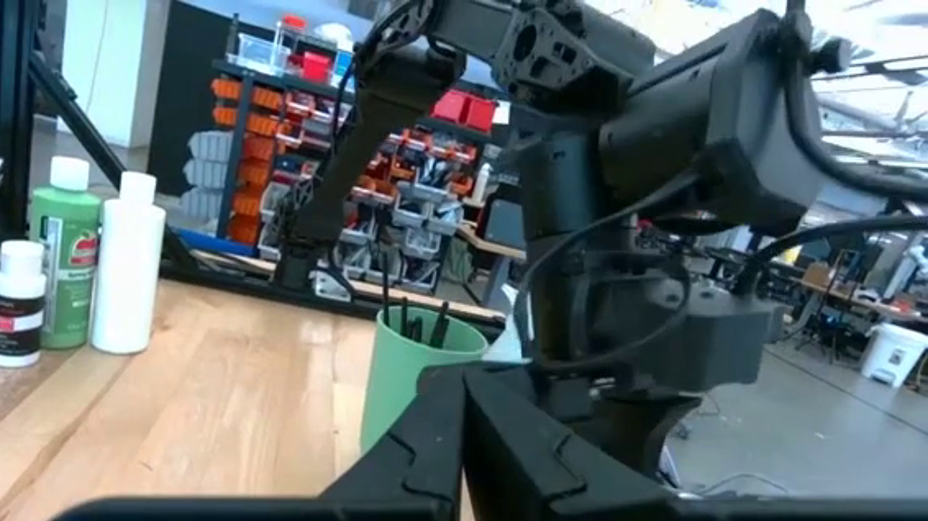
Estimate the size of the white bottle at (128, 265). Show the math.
Physical size ≈ 16.5 cm
Endpoints: (121, 353), (137, 172)
Apparent size = sqrt((137 - 121)^2 + (353 - 172)^2) = 182 px
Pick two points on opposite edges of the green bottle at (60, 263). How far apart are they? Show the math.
Physical size ≈ 16.5 cm
Endpoints: (55, 348), (68, 157)
Apparent size = sqrt((68 - 55)^2 + (348 - 157)^2) = 191 px
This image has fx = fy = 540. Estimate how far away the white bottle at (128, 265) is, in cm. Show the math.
Distance = focal length * physical size / apparent size = 540 * 16.5 / 182 = 49.0 cm
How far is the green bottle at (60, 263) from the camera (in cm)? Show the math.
Distance = focal length * physical size / apparent size = 540 * 16.5 / 191 = 46.6 cm
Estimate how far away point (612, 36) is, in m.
0.274
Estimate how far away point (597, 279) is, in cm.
25.7
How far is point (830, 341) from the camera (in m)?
5.081
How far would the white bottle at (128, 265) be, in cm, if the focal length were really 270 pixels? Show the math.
Distance = focal length * physical size / apparent size = 270 * 16.5 / 182 = 24.5 cm
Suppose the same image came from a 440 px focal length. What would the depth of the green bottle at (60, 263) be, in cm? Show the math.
Distance = focal length * physical size / apparent size = 440 * 16.5 / 191 = 38.0 cm
